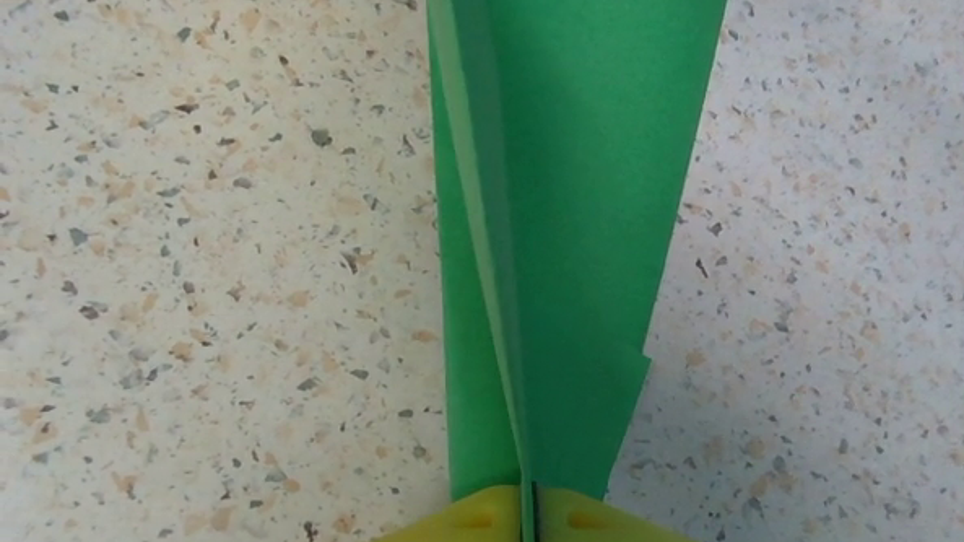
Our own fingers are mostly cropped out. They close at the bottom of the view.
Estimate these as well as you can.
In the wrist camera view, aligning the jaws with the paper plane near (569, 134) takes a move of 8 millimeters right and 43 millimeters up.
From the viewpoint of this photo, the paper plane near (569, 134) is 130 millimeters away.
